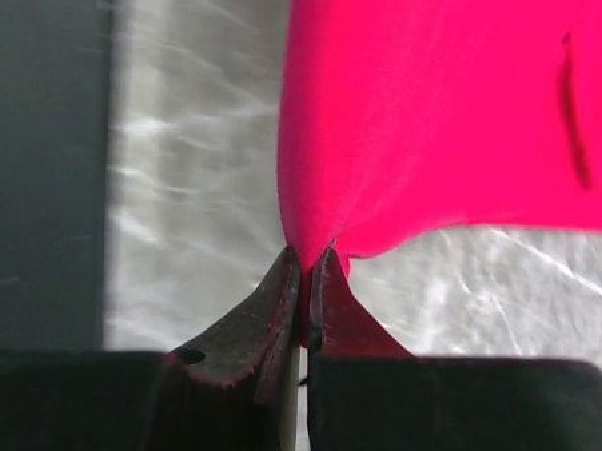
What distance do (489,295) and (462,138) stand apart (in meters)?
0.10

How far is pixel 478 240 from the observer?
29.6cm

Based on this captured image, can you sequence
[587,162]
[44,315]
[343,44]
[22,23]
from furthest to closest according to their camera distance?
[587,162] > [44,315] > [22,23] > [343,44]

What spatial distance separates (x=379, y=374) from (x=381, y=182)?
0.671 feet

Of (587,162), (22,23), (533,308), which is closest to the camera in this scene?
(22,23)

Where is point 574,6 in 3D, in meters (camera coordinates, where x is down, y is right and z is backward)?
(-0.115, 0.143, -0.259)

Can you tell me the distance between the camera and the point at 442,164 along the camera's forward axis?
0.858 ft

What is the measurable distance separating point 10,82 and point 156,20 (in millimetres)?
67

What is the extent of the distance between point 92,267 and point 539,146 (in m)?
0.24

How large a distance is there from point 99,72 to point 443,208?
0.583ft

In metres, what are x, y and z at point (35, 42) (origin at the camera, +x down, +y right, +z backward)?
(-0.077, -0.112, -0.221)

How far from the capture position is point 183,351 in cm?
8.1

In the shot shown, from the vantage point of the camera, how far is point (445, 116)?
0.25m

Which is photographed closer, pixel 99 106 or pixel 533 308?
pixel 99 106

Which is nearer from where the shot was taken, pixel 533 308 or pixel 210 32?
pixel 210 32

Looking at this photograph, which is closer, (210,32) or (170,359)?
(170,359)

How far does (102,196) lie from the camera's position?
24.6 centimetres

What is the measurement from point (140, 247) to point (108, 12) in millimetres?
107

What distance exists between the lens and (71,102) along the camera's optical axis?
0.23m

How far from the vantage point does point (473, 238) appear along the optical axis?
29.5 centimetres

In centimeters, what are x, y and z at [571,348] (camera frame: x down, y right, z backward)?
(7.9, 17.4, -33.2)

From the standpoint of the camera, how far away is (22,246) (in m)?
0.24

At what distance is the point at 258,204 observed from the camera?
0.26 metres
